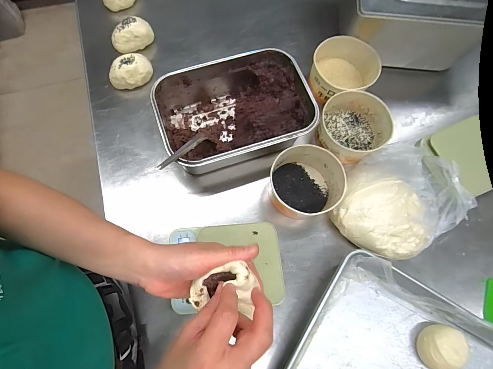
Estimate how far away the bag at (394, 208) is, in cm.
49.9
